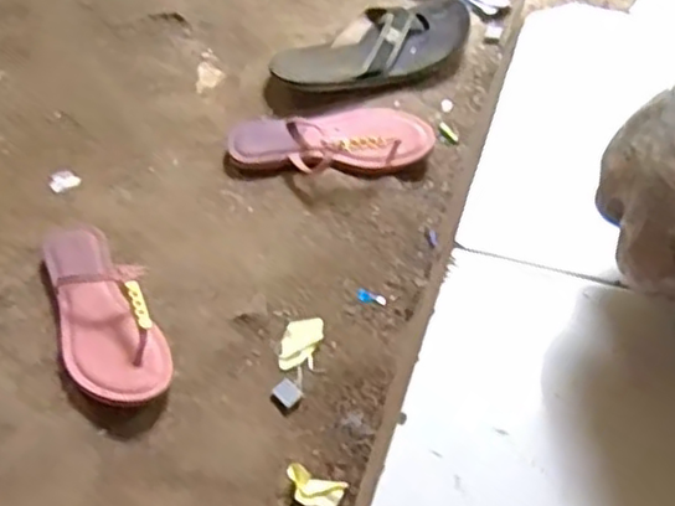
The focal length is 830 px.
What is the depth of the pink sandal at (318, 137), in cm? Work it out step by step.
Endpoints: (226, 141), (437, 141)
Physical size ≈ 23.7 cm
Size in the image = 437 - 226 = 211 px
Depth = focal length · physical size / size in the image = 830 · 23.7 / 211 = 93.2 cm
